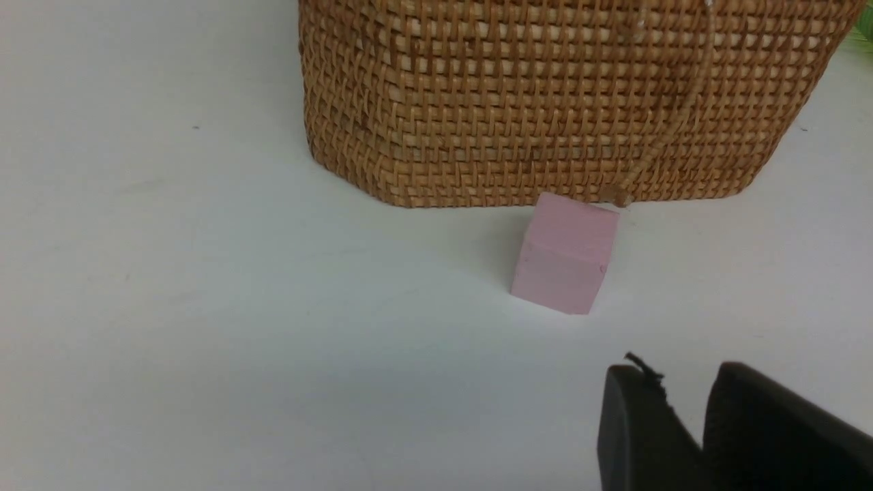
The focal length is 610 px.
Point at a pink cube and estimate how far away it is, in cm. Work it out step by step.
Position in the image: (571, 229)
Edge pixels: (549, 307), (581, 202)
Apparent size = √((581 - 549)² + (307 - 202)²) = 110 px
Actual size ≈ 4.6 cm
Depth = focal length · actual size / apparent size = 610 · 4.6 / 110 = 25.5 cm
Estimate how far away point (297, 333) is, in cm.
24.6
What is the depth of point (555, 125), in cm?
27.6
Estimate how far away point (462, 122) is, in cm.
26.8
